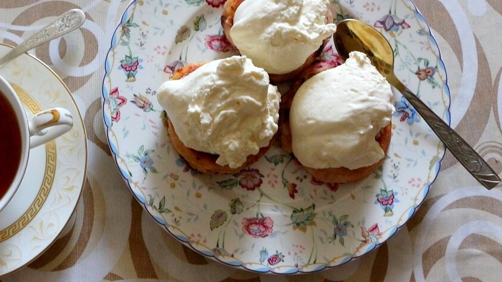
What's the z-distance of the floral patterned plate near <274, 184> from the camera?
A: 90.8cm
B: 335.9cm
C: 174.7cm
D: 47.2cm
D
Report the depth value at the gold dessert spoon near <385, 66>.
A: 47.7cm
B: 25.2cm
A
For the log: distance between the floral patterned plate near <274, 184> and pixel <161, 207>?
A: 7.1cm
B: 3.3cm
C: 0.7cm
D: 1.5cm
A
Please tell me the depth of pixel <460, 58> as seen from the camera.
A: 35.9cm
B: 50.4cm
B
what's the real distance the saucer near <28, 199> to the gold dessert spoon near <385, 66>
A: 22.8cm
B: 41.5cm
A
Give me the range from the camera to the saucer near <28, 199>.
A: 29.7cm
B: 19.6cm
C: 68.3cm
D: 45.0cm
D
